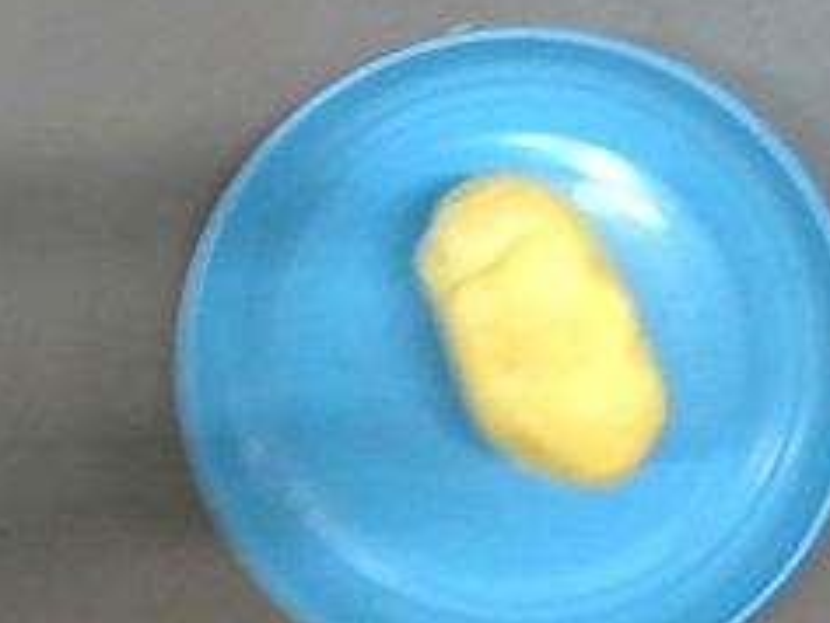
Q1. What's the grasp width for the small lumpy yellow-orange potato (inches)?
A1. It measures about 2.0 in.

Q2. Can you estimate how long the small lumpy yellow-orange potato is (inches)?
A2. 3.5 in or so.

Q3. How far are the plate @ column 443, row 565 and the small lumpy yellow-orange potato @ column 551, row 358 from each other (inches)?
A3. Close to 3.5 in.

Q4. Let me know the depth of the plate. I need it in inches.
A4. Around 16.2 in.

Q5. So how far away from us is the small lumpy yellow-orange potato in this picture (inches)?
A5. The camera is 14.2 in from the small lumpy yellow-orange potato.

